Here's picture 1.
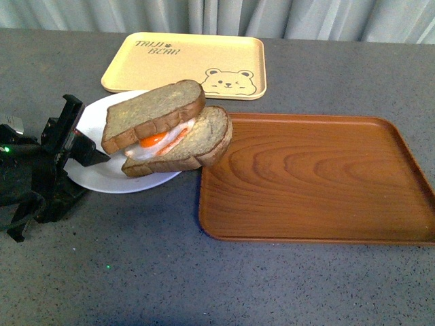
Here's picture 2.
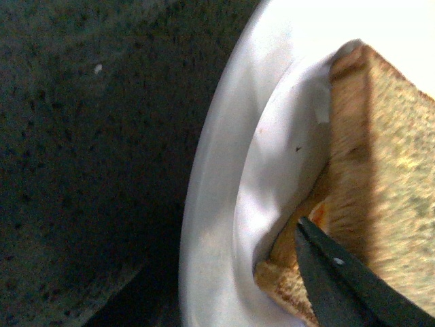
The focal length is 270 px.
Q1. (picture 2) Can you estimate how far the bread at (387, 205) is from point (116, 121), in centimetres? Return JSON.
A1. {"value_cm": 10.1}

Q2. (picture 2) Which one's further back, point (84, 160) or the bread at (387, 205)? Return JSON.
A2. {"value": "bread at (387, 205)"}

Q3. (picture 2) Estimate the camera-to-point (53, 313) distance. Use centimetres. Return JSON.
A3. {"value_cm": 7.4}

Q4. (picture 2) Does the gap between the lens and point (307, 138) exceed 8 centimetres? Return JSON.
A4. {"value": true}

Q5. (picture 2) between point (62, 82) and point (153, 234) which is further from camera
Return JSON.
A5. {"value": "point (153, 234)"}

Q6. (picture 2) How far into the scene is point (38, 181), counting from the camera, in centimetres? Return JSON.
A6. {"value_cm": 6.6}

